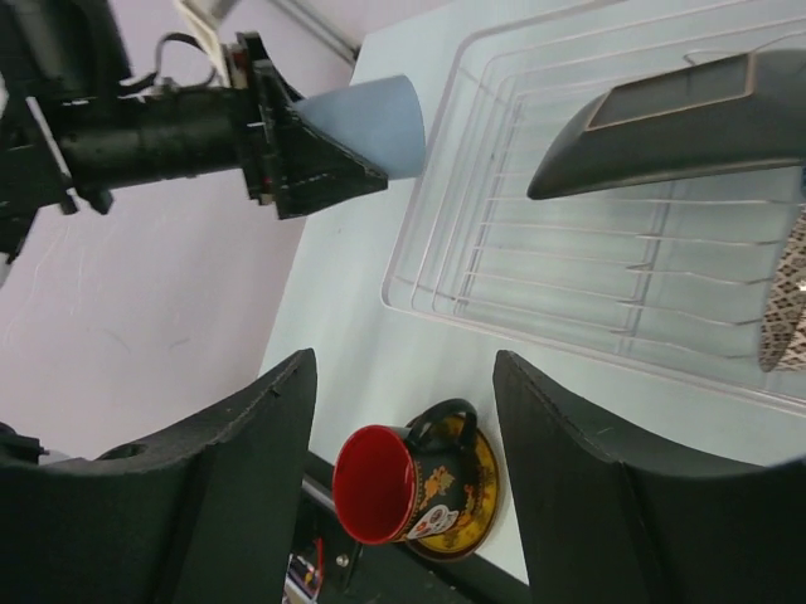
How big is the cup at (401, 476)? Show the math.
Physical size ~ 14.2 cm
Edges: (333, 493), (474, 460)
Apparent size = sqrt((474 - 333)**2 + (493 - 460)**2) = 145 px
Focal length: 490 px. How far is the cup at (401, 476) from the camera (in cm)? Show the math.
Distance from the camera = focal length * physical size / apparent size = 490 * 14.2 / 145 = 48.0 cm
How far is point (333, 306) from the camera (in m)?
0.746
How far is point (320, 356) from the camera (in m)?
0.734
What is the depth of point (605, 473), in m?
0.065
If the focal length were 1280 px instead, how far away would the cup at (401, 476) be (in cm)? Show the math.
Distance from the camera = focal length * physical size / apparent size = 1280 * 14.2 / 145 = 125.4 cm
